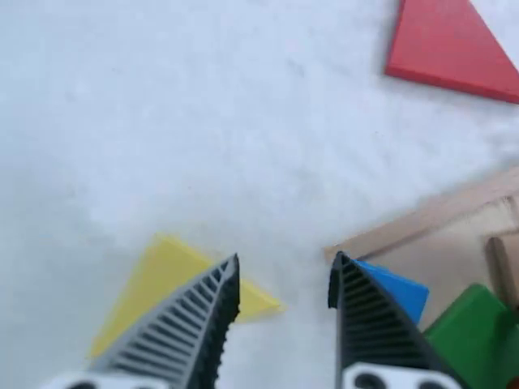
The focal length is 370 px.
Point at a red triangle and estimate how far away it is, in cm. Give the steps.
Location: (446, 48)
Edge pixels: (395, 30), (506, 54)
Apparent size = sqrt((506 - 395)^2 + (54 - 30)^2) = 114 px
True size ≈ 5.0 cm
Distance = focal length * true size / apparent size = 370 * 5.0 / 114 = 16.2 cm
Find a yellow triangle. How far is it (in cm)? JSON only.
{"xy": [170, 263], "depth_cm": 17.7}
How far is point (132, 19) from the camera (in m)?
0.188
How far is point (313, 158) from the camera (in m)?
0.176
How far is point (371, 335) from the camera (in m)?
0.090
